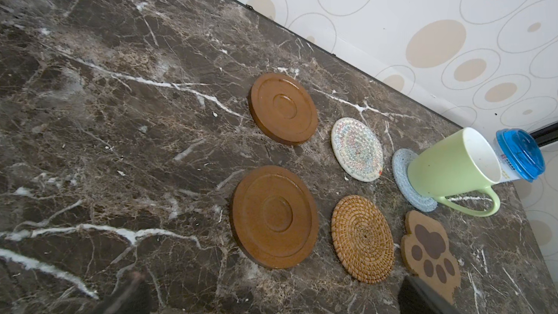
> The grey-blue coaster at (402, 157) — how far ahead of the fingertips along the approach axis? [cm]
roughly 33 cm
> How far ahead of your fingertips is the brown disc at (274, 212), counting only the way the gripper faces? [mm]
roughly 171 mm
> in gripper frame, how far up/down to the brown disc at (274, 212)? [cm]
down: 11 cm
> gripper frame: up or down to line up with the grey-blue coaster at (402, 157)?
down
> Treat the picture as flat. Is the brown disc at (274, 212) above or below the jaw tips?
above
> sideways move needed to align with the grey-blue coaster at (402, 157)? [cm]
right: 23 cm
